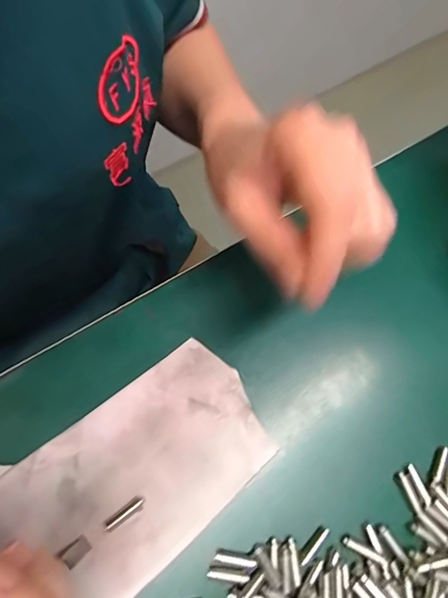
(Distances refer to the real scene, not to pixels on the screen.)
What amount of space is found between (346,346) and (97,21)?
29.2cm

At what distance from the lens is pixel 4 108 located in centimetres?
14.7

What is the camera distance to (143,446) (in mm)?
224

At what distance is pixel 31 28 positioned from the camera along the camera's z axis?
14.2cm

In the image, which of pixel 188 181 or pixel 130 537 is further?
pixel 188 181

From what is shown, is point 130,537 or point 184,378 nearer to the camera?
point 130,537

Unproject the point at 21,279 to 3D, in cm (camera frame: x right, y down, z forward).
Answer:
(-11.1, -1.1, 21.5)

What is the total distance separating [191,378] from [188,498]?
0.208ft

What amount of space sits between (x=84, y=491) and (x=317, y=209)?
0.623 feet

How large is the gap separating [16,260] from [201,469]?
146 mm

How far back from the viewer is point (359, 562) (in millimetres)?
212

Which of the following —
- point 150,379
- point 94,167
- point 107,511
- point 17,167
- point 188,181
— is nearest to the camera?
point 17,167

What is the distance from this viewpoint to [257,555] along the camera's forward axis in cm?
20.6

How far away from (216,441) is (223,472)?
17 millimetres

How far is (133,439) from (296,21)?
0.808 metres

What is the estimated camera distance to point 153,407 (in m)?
0.232

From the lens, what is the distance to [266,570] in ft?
0.660

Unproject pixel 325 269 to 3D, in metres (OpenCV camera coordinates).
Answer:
(0.037, -0.011, 0.140)

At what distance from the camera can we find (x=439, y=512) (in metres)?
0.216

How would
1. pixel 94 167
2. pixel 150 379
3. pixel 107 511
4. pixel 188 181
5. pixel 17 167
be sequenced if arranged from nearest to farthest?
1. pixel 17 167
2. pixel 94 167
3. pixel 107 511
4. pixel 150 379
5. pixel 188 181

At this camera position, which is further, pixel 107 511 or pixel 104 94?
pixel 107 511

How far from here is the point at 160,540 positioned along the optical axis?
0.669 feet

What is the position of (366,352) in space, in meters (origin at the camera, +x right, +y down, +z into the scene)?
(0.121, 0.045, 0.330)
